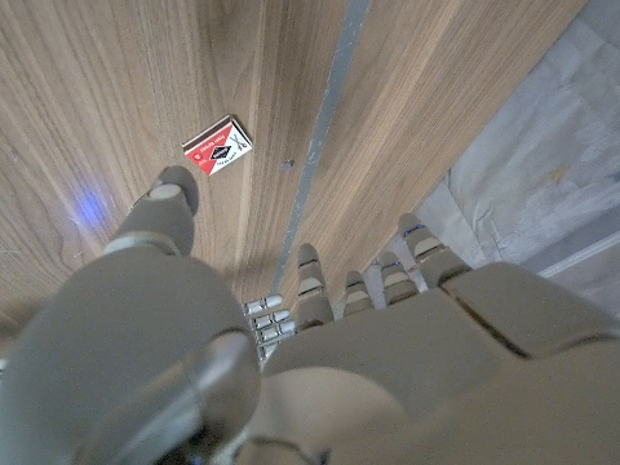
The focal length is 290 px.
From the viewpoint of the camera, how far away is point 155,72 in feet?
0.73

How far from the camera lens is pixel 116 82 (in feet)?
0.71

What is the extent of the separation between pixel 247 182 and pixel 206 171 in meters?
0.06

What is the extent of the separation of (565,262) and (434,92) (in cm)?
23.8

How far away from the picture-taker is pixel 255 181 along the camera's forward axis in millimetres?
347

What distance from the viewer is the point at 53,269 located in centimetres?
35.0

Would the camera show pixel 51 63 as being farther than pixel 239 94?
No

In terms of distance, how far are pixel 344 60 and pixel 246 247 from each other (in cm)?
28.8

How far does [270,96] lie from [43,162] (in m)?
0.20

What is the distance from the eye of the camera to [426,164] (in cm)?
44.3

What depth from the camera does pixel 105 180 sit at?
0.918ft

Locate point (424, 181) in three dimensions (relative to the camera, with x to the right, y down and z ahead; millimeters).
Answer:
(192, -78, 479)

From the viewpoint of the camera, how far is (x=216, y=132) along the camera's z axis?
0.27 meters

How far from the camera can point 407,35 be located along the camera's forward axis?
0.26 meters

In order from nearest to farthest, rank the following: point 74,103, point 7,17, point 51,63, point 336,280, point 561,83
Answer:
point 7,17
point 51,63
point 74,103
point 561,83
point 336,280

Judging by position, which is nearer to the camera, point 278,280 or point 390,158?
point 390,158

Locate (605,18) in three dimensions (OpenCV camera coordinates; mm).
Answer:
(291, -194, 284)

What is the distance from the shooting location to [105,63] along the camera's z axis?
0.678 ft

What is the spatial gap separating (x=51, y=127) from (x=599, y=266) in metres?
0.52

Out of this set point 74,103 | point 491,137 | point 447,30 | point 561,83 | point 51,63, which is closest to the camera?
point 51,63

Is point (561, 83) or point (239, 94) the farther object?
point (561, 83)

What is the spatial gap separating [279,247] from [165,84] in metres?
0.30

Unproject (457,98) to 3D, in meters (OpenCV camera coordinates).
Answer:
(0.180, -0.149, 0.351)
